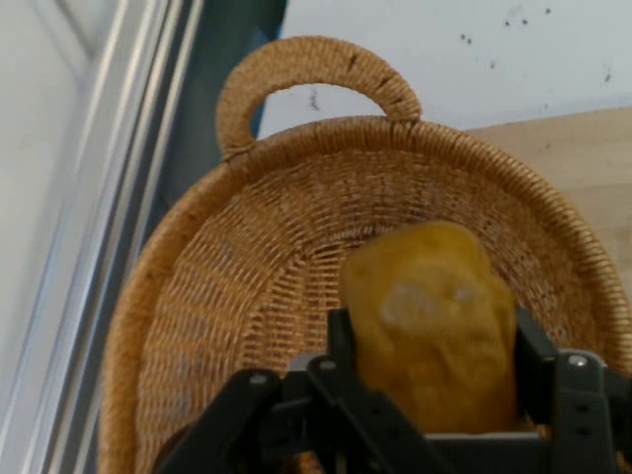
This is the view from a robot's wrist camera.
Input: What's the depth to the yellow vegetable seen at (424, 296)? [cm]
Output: The yellow vegetable seen at (424, 296) sits about 15.9 cm away.
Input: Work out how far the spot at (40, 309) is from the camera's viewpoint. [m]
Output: Roughly 0.440 m.
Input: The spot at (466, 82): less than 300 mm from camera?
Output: No
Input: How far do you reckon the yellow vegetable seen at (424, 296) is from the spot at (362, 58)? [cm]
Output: approx 15.7 cm
